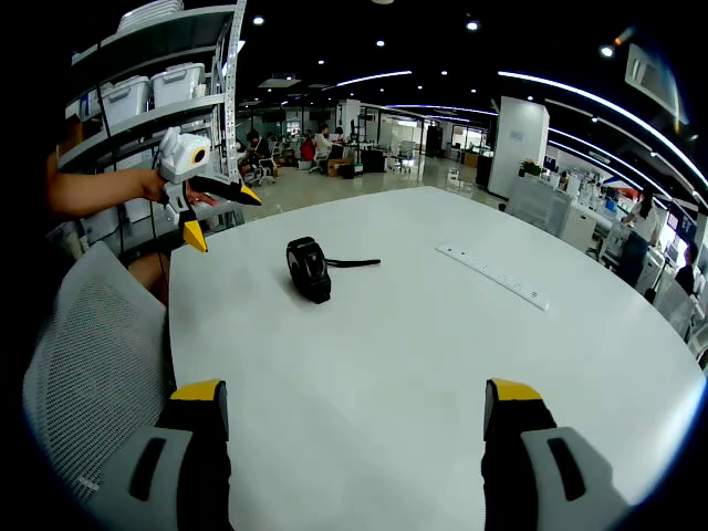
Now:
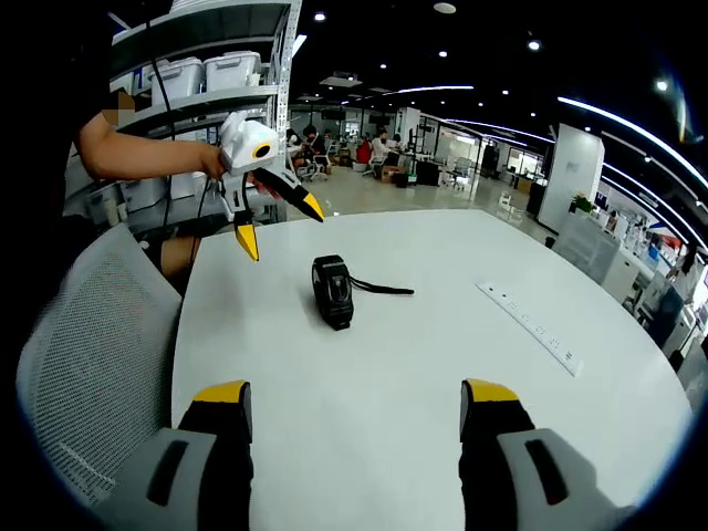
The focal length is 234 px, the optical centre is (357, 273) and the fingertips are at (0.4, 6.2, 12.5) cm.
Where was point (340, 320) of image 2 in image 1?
[321, 292]
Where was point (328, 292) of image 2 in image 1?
[306, 269]
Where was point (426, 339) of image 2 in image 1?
[400, 298]
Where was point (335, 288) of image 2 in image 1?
[312, 263]
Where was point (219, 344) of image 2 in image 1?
[207, 337]
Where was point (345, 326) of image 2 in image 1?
[326, 298]
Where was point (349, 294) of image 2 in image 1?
[324, 269]
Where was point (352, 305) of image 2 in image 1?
[329, 278]
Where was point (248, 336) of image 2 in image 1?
[234, 325]
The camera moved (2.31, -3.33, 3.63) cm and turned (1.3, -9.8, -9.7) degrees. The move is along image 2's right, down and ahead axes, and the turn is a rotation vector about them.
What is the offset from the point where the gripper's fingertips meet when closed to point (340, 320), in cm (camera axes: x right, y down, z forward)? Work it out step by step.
Same point in image 1: (321, 292)
Lens distortion: small
Without the rotation = (321, 292) rotated by (-1.3, 9.8, 9.7) degrees = (358, 294)
Parallax in y = 294 − 320 = -26 px
Pixels from centre = 294 − 273 = 21 px
Depth = (focal length × move down − pixels from centre × move ahead) / parallax = (234 × (-3.33) − 21 × 3.63) / (-26) = (-779.22 − 76.23) / (-26) = -855.45 / (-26) = 32.9 cm
Right of the camera = (x − centre x) × depth / focal length = (340 − 357) × 32.9 / 234 = -2.4 cm
Down from the camera = (y − centre y) × depth / focal length = (320 − 273) × 32.9 / 234 = 6.6 cm
From the fingertips = (right, down, depth) − fingertips = (-2.4, 6.6, 32.9) − (0.4, 6.2, 12.5) = (-2.8, 0.4, 20.4) cm
Between the fingers? no
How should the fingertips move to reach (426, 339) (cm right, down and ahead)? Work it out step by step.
Same point in image 1: (400, 298)
Lens distortion: too large to triangulate
Depth ≈ 33.1 cm
Right of the camera ≈ 10.3 cm
Down from the camera ≈ 9.9 cm
From the fingertips = (right, down, depth) − fingertips = (10.3, 9.9, 33.1) − (0.4, 6.2, 12.5) = (9.9, 3.7, 20.6) cm
Between the fingers? no
